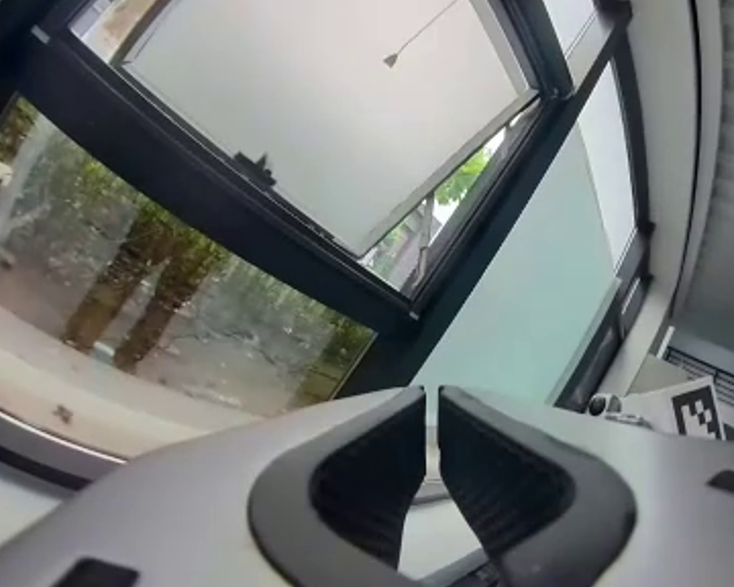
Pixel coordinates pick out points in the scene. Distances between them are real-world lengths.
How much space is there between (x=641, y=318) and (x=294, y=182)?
3.278m

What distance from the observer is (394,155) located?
80.8 centimetres

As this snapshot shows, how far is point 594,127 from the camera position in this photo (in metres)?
0.999

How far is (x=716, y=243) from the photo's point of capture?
1516 mm

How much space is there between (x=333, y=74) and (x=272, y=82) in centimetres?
14.6

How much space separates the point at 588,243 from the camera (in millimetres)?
1325

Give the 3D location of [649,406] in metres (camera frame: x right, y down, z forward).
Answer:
(0.187, 0.088, 0.156)

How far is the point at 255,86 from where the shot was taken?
606mm

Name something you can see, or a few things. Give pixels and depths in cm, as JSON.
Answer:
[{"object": "covering", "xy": [331, 51], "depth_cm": 59.3}]

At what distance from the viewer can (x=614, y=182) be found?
131.5 centimetres

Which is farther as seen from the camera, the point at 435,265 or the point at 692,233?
the point at 692,233

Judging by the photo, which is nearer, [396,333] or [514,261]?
[396,333]

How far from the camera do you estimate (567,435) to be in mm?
67

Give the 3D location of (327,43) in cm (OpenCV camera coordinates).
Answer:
(-11.7, -56.6, 57.8)

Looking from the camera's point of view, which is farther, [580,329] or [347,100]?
[580,329]

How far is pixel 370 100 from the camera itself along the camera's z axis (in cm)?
69.0

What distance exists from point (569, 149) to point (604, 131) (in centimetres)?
41.5

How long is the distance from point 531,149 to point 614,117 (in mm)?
971
